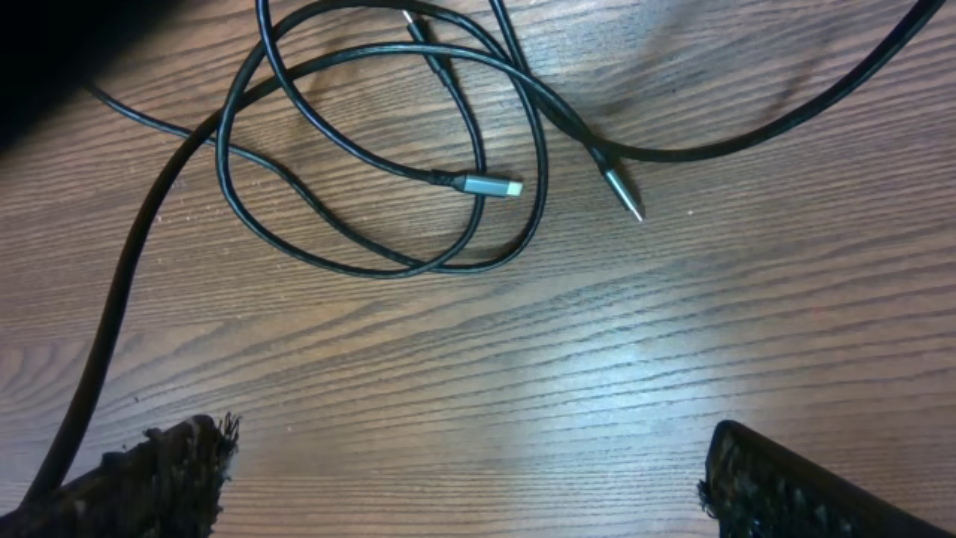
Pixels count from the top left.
Query: Which direction and how far sideways to align the fingertips with the silver-tipped plug near 493,186? Answer in a sentence.
Result: The side-to-side move that centers the gripper on the silver-tipped plug near 493,186 is 8 mm right.
Query: Along the gripper's pointing direction, would the silver-tipped plug near 493,186 lie beyond a 60 mm advance? Answer yes or no.
Result: yes
Query: Looking through the wrist camera, do I go up or down to face the silver-tipped plug near 493,186 head-on? Answer in a sentence.
Result: To point straight at the silver-tipped plug near 493,186, the robot's hand shifts in its camera picture up.
